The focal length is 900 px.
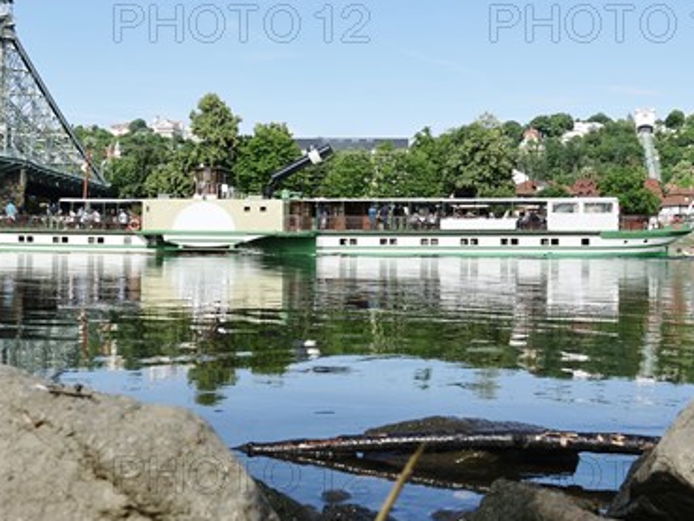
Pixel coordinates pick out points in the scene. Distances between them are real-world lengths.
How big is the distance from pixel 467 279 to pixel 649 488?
3182cm

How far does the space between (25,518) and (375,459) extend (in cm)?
481

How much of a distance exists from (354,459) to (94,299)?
18767 mm

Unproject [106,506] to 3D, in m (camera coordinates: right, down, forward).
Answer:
(-1.20, 1.22, 4.46)

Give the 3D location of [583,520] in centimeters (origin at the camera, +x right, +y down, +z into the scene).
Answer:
(125, 138, 491)

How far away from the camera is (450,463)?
8.73 metres

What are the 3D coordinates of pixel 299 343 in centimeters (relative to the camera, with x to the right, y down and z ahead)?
(-91, 159, 1735)

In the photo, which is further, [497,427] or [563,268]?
[563,268]

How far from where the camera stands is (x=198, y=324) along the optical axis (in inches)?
791

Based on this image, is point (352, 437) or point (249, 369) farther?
point (249, 369)

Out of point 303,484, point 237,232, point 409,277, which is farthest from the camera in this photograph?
point 237,232

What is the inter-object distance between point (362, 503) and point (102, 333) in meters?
11.8

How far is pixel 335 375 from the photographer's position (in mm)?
13929

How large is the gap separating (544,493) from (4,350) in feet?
40.4

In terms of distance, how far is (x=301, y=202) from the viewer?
201 feet

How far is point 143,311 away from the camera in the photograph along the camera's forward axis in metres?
23.0

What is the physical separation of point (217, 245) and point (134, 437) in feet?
181

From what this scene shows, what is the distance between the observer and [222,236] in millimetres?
58867

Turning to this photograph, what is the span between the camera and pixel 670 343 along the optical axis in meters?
18.1

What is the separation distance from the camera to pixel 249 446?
348 inches

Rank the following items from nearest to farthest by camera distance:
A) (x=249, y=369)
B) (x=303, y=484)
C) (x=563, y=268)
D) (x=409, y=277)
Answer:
(x=303, y=484) < (x=249, y=369) < (x=409, y=277) < (x=563, y=268)

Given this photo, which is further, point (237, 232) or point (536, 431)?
point (237, 232)

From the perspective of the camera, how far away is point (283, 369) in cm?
1423
